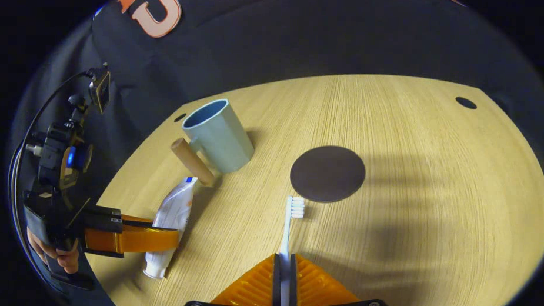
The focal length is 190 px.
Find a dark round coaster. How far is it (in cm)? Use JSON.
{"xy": [329, 168], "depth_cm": 22.5}
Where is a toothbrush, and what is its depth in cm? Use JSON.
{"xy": [294, 203], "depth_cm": 17.8}
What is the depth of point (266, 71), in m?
0.474
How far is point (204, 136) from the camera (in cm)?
21.6
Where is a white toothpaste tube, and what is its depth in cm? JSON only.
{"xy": [172, 216], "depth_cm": 18.3}
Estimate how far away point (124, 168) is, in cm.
44.6
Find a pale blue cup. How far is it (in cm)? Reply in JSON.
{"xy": [213, 128], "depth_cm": 21.2}
